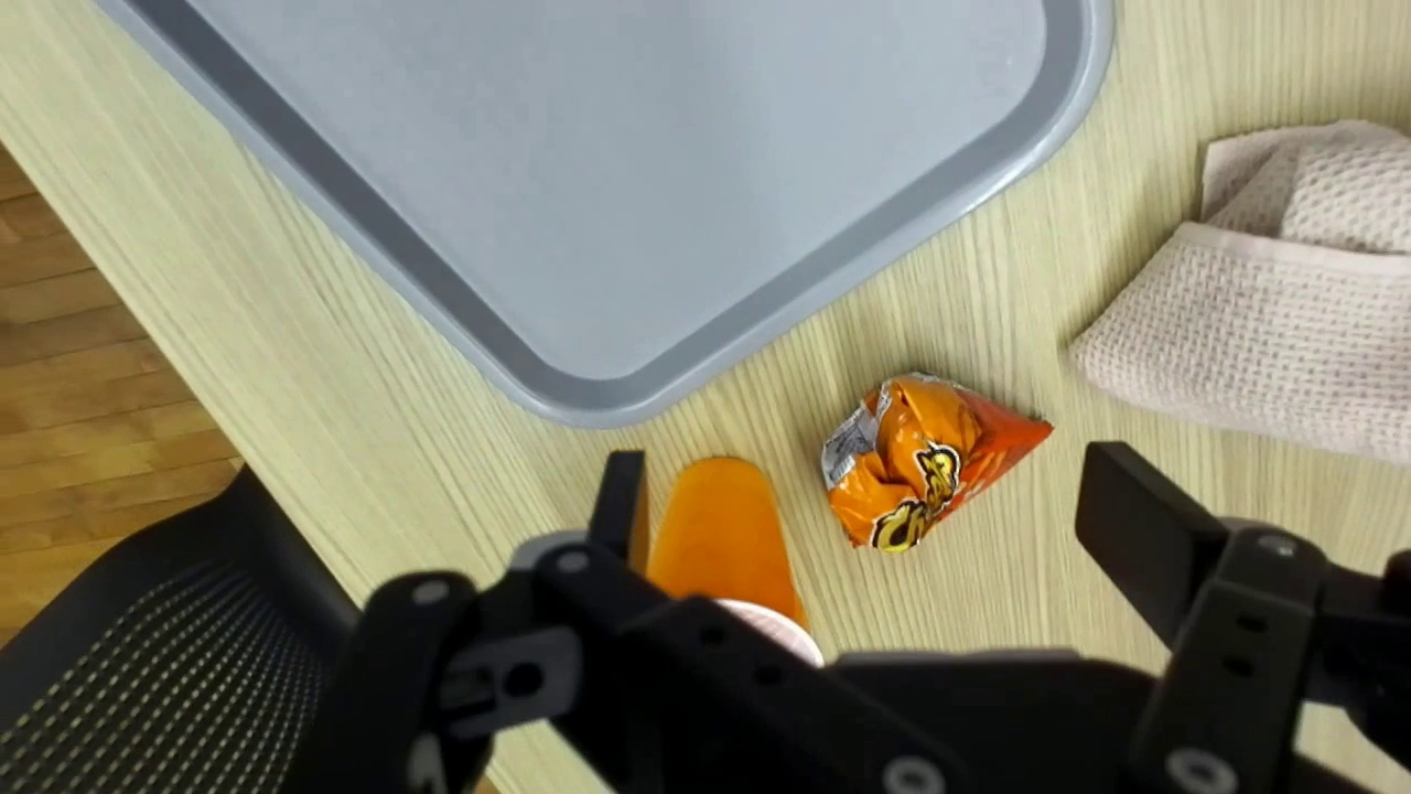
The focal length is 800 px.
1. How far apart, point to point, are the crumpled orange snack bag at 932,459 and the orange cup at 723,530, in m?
About 0.099 m, straight-line.
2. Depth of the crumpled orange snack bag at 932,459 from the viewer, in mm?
Maybe 358 mm.
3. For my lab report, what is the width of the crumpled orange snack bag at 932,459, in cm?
Approximately 8.7 cm.
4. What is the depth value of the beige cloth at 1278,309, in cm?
It's roughly 30.5 cm from the lens.
